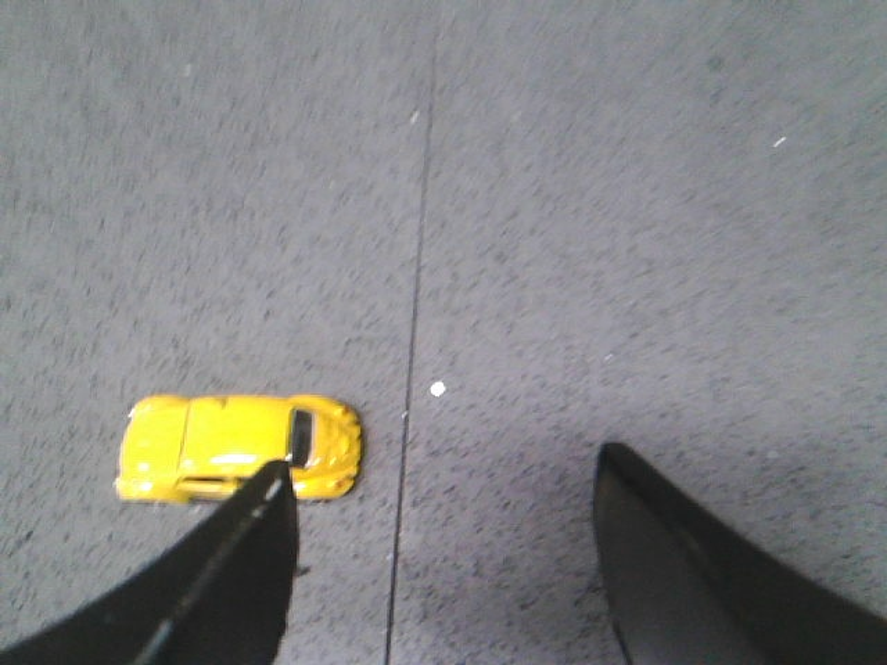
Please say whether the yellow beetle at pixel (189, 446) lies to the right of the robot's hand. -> nope
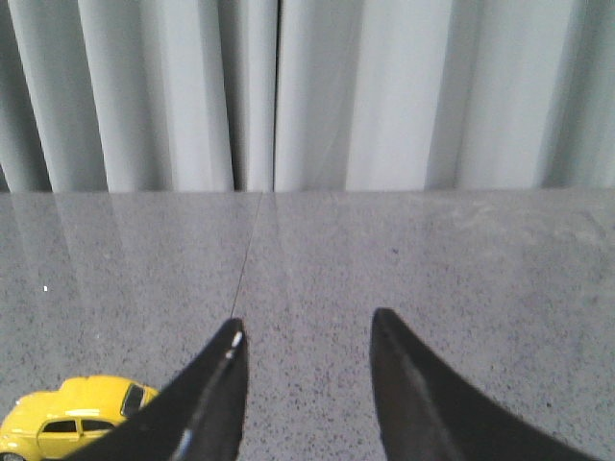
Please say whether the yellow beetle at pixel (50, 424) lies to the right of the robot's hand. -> nope
